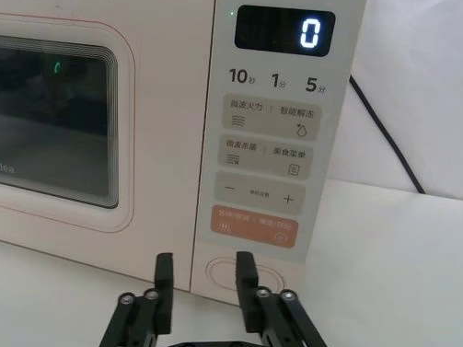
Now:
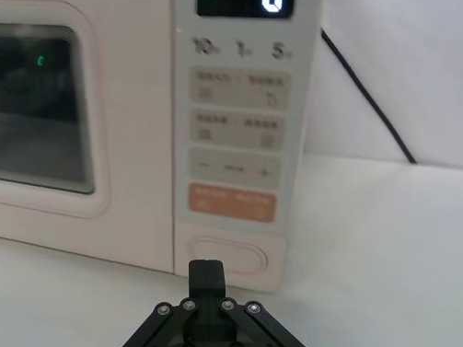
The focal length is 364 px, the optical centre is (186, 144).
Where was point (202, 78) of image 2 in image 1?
[236, 106]
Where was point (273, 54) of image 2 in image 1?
[307, 88]
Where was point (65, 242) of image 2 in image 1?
[83, 254]
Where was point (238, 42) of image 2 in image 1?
[274, 74]
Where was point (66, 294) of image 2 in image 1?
[82, 306]
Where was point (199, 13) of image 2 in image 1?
[237, 44]
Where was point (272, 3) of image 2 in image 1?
[309, 41]
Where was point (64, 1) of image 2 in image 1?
[107, 24]
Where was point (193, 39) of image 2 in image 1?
[230, 68]
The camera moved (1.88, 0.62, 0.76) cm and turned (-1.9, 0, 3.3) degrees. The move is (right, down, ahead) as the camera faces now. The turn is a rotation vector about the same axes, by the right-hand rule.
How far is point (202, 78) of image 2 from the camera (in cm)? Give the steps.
Same point in image 1: (236, 106)
Lens distortion: small
Corrected for the turn = (236, 106) rotated by (1.9, 0, -3.3) degrees = (234, 91)
Parallax in x = 234 - 202 = 32 px
Pixels from centre = 234 - 186 = 48 px
Depth = (focal length × move right - pixels from centre × move ahead) / parallax = (364 × 1.88 - 48 × 0.76) / 32 = (684.32 - 36.48) / 32 = 647.84 / 32 = 20.2 cm
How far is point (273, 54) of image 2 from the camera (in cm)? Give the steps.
Same point in image 1: (307, 88)
Lens distortion: small
Corrected for the turn = (307, 88) rotated by (1.9, 0, -3.3) degrees = (304, 69)
Parallax in x = 304 - 273 = 31 px
Pixels from centre = 304 - 186 = 118 px
Depth = (focal length × move right - pixels from centre × move ahead) / parallax = (364 × 1.88 - 118 × 0.76) / 31 = (684.32 - 89.68) / 31 = 594.64 / 31 = 19.2 cm
